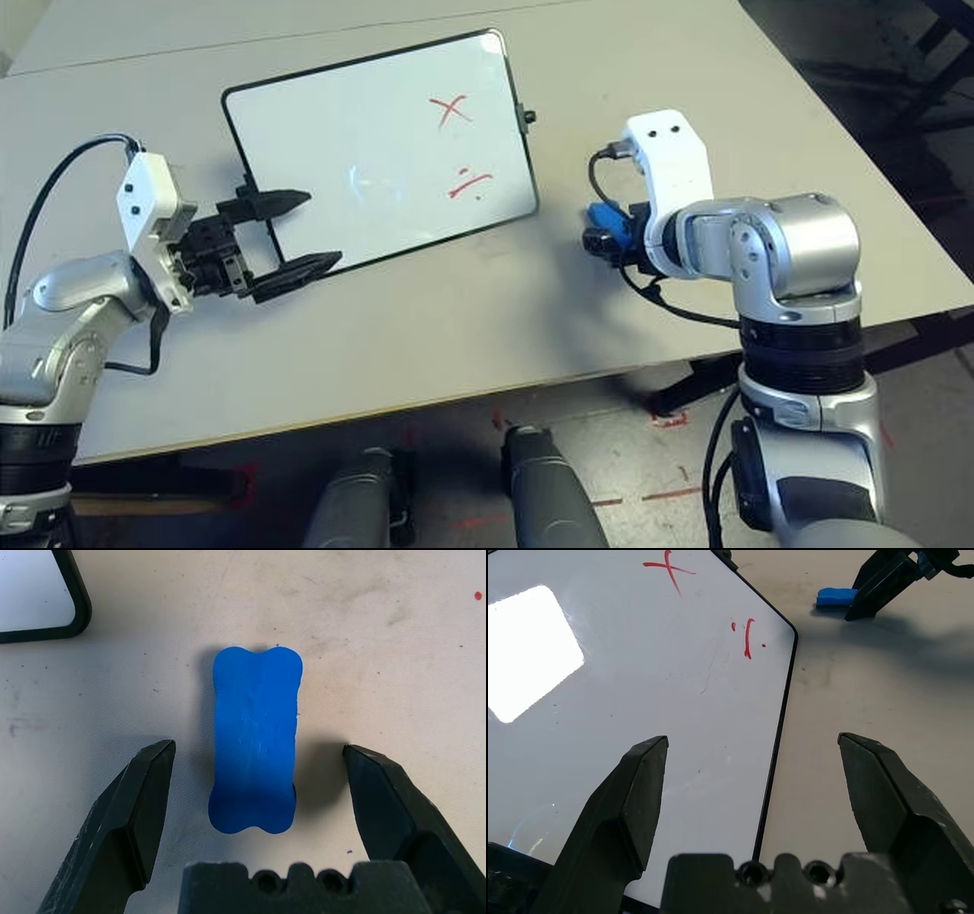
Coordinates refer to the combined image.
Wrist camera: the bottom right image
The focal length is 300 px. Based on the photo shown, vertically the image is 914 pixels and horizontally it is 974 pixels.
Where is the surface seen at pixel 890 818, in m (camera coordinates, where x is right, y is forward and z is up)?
(0.044, 0.082, -0.023)

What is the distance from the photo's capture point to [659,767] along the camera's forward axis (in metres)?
0.11

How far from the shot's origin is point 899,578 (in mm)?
292

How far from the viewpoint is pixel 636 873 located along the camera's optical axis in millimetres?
89

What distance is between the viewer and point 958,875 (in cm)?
6.5

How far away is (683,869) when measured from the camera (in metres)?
0.06

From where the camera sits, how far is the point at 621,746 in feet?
0.49

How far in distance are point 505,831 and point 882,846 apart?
12.9 cm

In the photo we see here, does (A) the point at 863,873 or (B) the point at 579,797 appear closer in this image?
(A) the point at 863,873

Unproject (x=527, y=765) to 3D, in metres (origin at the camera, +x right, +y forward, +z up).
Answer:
(-0.083, 0.121, -0.013)

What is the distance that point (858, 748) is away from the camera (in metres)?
0.10

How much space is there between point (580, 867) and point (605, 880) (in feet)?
0.04

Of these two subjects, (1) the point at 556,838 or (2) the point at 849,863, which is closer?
(2) the point at 849,863

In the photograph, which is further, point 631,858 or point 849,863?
point 631,858

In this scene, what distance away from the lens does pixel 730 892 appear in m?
0.06

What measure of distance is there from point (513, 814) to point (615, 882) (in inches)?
2.48

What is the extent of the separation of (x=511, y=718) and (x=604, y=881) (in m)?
0.09
